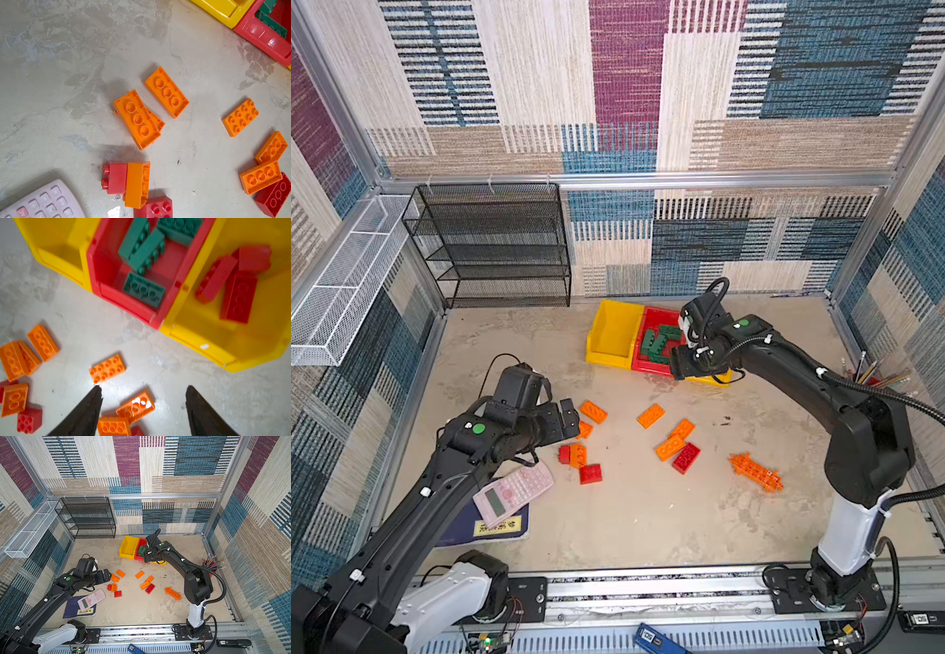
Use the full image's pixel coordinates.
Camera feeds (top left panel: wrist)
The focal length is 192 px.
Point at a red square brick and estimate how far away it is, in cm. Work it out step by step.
Position in the image: (154, 216)
Opposite edges: (133, 216), (173, 211)
Span in the image = √((173 - 133)² + (216 - 211)²) = 40 px
Actual span ≈ 5.1 cm
Depth = focal length × actual span / span in the image = 192 × 5.1 / 40 = 24.5 cm
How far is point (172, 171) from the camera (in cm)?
27.4
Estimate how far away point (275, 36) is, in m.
0.299
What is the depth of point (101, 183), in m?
0.239
